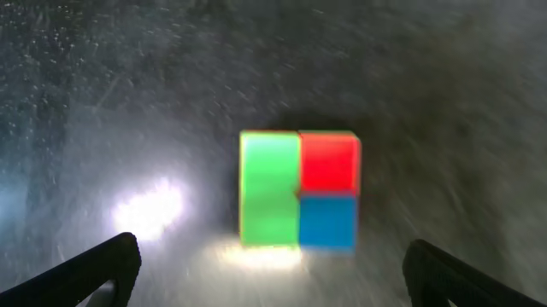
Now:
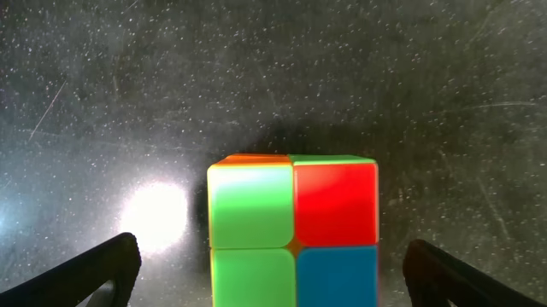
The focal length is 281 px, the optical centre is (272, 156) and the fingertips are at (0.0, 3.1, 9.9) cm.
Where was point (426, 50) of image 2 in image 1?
[404, 62]
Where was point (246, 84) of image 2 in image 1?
[264, 80]
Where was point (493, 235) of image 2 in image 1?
[450, 209]
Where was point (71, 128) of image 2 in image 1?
[125, 107]
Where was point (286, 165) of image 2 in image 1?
[295, 134]
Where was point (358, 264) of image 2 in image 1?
[342, 209]
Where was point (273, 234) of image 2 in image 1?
[284, 181]
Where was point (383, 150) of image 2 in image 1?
[368, 137]
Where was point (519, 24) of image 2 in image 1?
[477, 47]
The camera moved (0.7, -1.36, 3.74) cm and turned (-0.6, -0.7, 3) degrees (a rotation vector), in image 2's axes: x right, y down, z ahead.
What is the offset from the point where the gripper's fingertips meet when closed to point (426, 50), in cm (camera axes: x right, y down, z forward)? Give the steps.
Match in image 1: (404, 62)
Lens distortion: small
Corrected for the turn = (404, 62) rotated by (0.6, 0.7, -3) degrees = (403, 51)
Parallax in x = 403 - 426 = -23 px
Pixels from centre = 403 - 272 = 131 px
Depth = (focal length * move right - pixels from centre * move ahead) / parallax = (281 * 0.7 - 131 * 3.74) / (-23) = (196.7 - 489.94) / (-23) = -293.24 / (-23) = 12.7 cm
Right of the camera = (x - centre x) * depth / focal length = (426 - 272) * 12.7 / 281 = 7.0 cm
Down from the camera = (y - centre y) * depth / focal length = (50 - 156) * 12.7 / 281 = -4.8 cm
From the fingertips = (right, down, depth) - fingertips = (7.0, -4.8, 12.7) - (0.0, 3.1, 9.9) = (7.0, -7.9, 2.8) cm
If I closed now, would that point be between the fingertips? no
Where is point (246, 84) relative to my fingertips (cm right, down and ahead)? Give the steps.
Match in image 1: (264, 80)
Lens distortion: small
Corrected for the turn = (264, 80) rotated by (0.6, 0.7, -3) degrees = (263, 77)
Parallax in x = 263 - 246 = 17 px
Pixels from centre = 263 - 272 = -9 px
Depth = (focal length * move right - pixels from centre * move ahead) / parallax = (281 * 0.7 - (-9) * 3.74) / 17 = (196.7 - (-33.66)) / 17 = 230.36 / 17 = 13.6 cm
Right of the camera = (x - centre x) * depth / focal length = (246 - 272) * 13.6 / 281 = -1.3 cm
Down from the camera = (y - centre y) * depth / focal length = (84 - 156) * 13.6 / 281 = -3.5 cm
From the fingertips = (right, down, depth) - fingertips = (-1.3, -3.5, 13.6) - (0.0, 3.1, 9.9) = (-1.3, -6.6, 3.7) cm
If I closed now, would that point be between the fingertips? no
